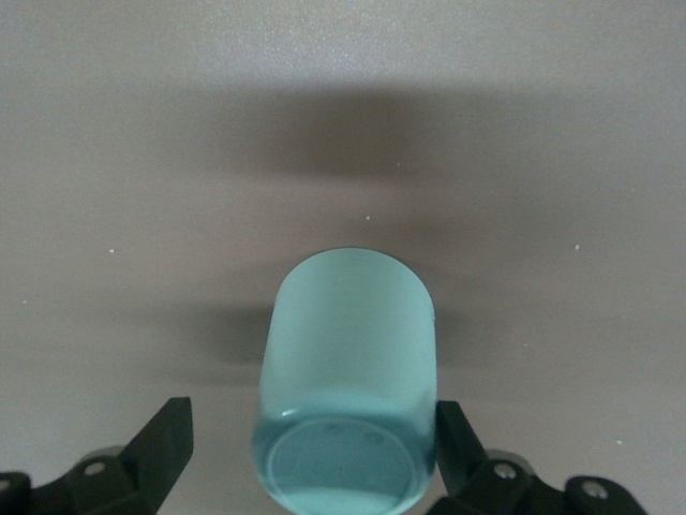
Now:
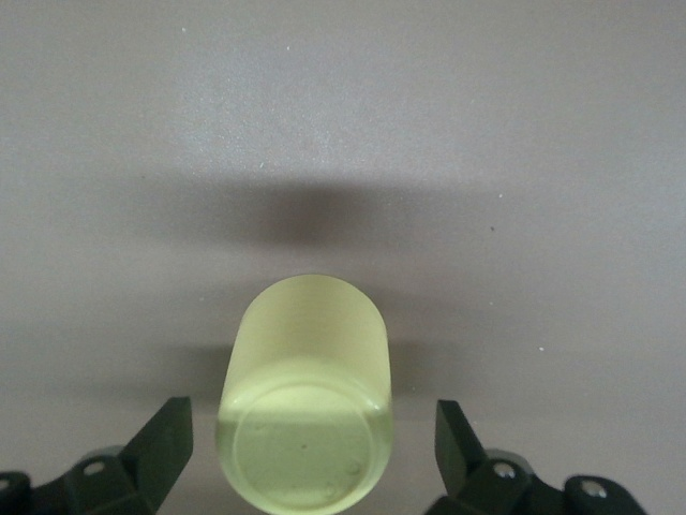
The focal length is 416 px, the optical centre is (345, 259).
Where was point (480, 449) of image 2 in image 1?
on the gripper
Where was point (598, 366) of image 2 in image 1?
out of view
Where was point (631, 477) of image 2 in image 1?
out of view
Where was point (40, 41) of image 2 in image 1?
out of view
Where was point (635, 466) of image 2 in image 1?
out of view
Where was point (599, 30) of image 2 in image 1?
out of view
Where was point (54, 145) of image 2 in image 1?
out of view
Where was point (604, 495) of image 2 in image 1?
on the gripper
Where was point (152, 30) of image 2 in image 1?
out of view
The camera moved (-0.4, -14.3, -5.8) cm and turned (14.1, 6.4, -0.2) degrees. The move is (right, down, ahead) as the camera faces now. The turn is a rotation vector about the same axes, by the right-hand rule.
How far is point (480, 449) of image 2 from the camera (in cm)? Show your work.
Same point in image 1: it moves with the camera, so can't triangulate
Estimated depth ≈ 11.7 cm
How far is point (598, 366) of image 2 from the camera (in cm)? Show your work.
Same point in image 1: out of view, so can't triangulate
Estimated depth ≈ 21.9 cm
